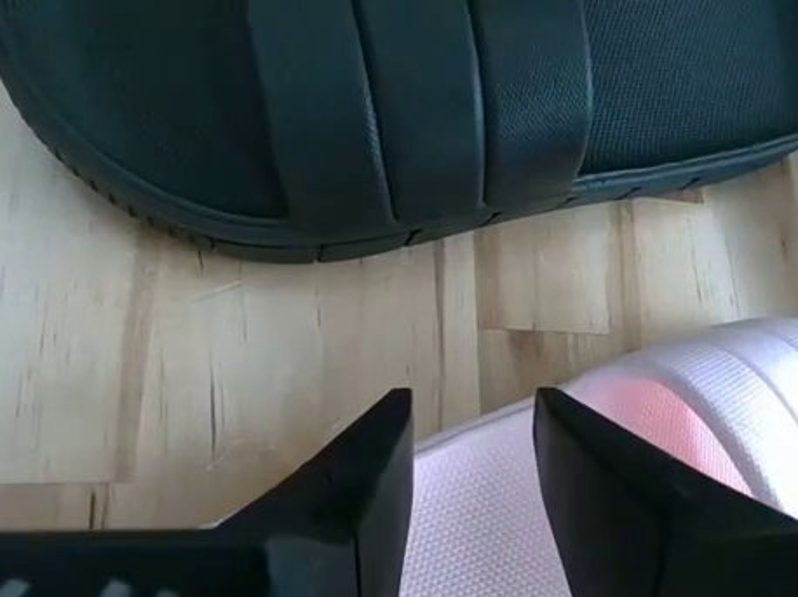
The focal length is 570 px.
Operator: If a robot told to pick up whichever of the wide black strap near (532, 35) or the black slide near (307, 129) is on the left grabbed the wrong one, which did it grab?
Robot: the wide black strap
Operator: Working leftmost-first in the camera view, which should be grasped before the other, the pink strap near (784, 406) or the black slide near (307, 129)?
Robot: the black slide
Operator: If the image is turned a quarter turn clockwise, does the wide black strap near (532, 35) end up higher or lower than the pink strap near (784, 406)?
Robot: higher
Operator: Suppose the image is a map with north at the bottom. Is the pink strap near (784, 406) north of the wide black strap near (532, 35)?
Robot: yes
